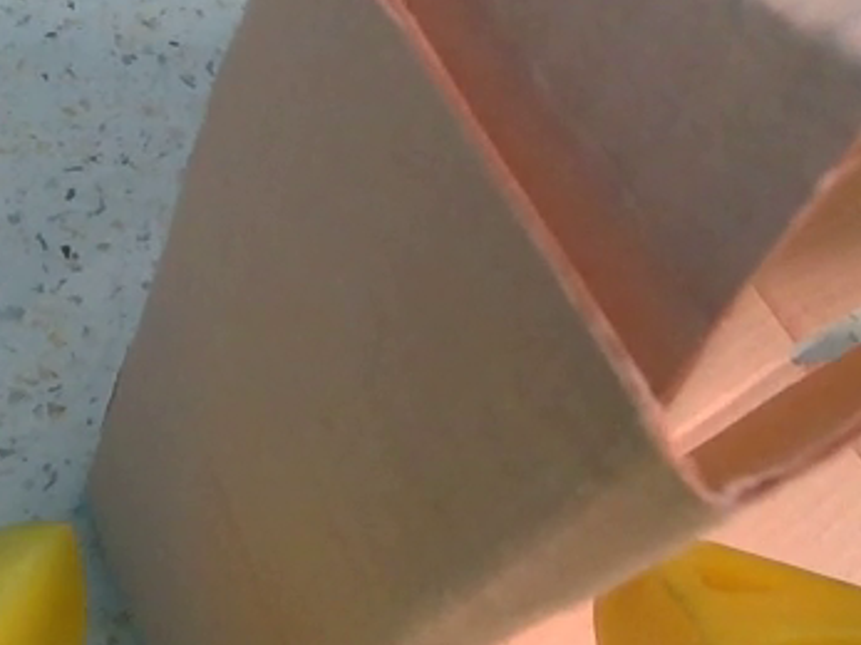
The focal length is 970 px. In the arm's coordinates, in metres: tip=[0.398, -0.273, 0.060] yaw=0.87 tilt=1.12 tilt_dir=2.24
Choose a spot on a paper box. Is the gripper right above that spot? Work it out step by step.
Paper box: pixel (604, 97)
Going straight down, the gripper lands at: (338, 576)
Error right in the image: about -0.011 m, ignoring height (the point only appears right of the landing spot because of the viewpoint)
Error up in the image: about 0.007 m
Image right, in the arm's axes = (cos(yaw), sin(yaw)) = (cos(0.87), sin(0.87)) = (0.645, 0.764)
Image up, in the arm's axes = (-sin(yaw), cos(yaw)) = (-0.764, 0.645)
Move = error right * image right + error up * image up = -0.011 * (0.645, 0.764) + 0.007 * (-0.764, 0.645) = (-0.012, -0.004) m
New position = tip + move = (0.398, -0.273) + (-0.012, -0.004) = (0.386, -0.277) m
Distance to move = sqrt((-0.012)^2 + (-0.004)^2) = 0.013 m
Lined up (within 0.02 m)? 0.013 < 0.02, so yes
